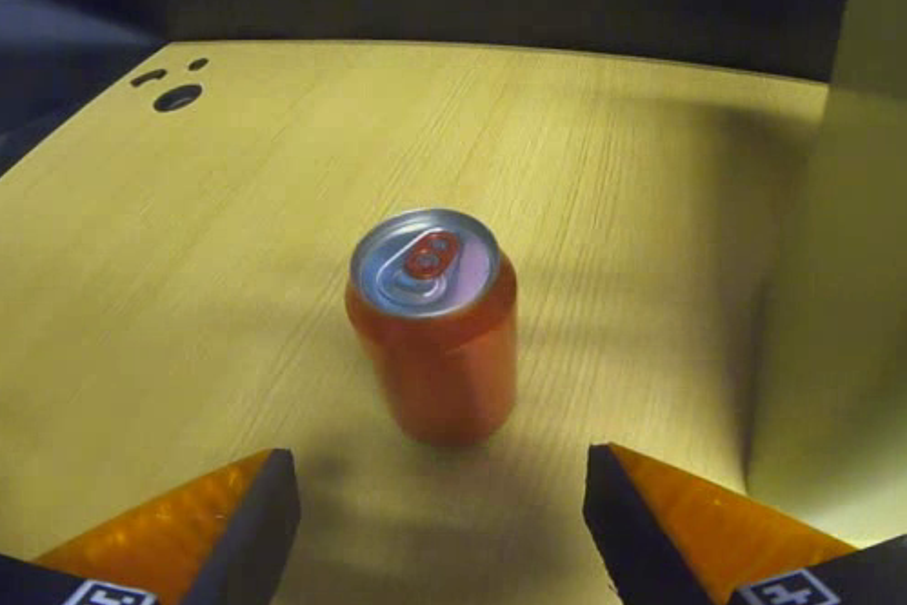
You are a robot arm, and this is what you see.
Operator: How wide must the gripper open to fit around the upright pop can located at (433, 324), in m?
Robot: 0.055
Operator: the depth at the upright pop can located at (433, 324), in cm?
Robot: 18.3
